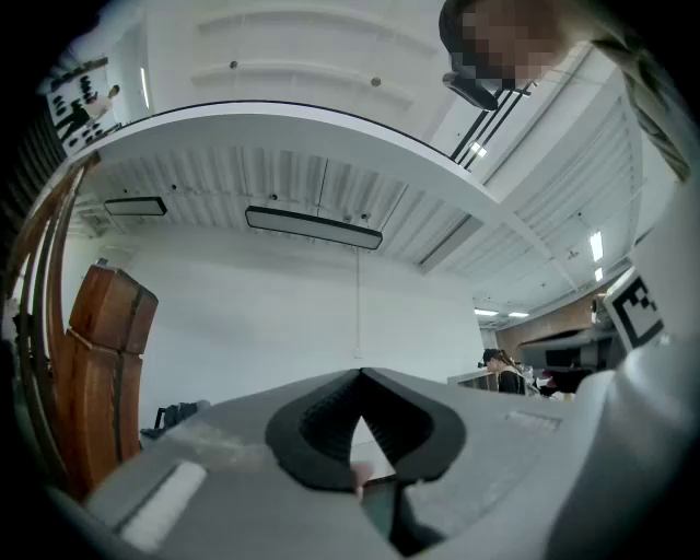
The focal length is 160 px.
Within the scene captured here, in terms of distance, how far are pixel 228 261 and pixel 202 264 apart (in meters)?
0.29

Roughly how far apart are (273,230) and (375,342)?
1.39 metres

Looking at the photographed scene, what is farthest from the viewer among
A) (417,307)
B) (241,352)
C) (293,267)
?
(417,307)

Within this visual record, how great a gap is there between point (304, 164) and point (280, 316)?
131.1cm

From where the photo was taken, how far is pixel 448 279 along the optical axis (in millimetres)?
2348

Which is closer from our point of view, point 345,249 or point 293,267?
point 293,267

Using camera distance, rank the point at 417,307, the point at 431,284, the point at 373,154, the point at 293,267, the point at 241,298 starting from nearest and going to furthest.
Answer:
the point at 373,154 < the point at 241,298 < the point at 293,267 < the point at 417,307 < the point at 431,284

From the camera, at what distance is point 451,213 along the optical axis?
4.790 feet

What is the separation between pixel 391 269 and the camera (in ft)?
6.77

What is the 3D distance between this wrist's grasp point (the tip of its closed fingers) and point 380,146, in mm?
1147

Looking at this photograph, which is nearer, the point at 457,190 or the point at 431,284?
the point at 457,190

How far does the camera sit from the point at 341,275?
180.9 cm

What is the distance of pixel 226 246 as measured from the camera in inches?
60.86

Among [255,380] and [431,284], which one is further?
[431,284]

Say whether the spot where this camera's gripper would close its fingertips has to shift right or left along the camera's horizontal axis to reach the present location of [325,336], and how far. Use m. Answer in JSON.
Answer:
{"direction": "left", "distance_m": 0.274}

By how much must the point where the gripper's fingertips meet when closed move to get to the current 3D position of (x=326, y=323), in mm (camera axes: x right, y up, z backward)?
(-271, -328, -1403)

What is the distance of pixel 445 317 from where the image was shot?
77.93 inches

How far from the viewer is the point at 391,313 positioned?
1.77 m

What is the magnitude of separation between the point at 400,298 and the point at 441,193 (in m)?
1.20

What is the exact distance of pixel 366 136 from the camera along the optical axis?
0.77 meters

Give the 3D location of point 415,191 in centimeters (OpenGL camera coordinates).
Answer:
(53.3, 80.3, -129.5)

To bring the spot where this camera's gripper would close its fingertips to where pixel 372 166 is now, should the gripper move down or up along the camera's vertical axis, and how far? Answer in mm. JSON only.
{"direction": "up", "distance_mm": 819}

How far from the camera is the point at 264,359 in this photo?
1.21 metres

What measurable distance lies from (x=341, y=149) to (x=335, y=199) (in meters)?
0.57

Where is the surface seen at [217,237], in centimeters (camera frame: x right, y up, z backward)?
(-159.1, 52.3, -155.0)

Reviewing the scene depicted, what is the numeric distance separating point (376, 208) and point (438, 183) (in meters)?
0.61

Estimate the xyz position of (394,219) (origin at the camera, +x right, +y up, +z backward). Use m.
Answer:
(0.406, 0.650, -1.591)
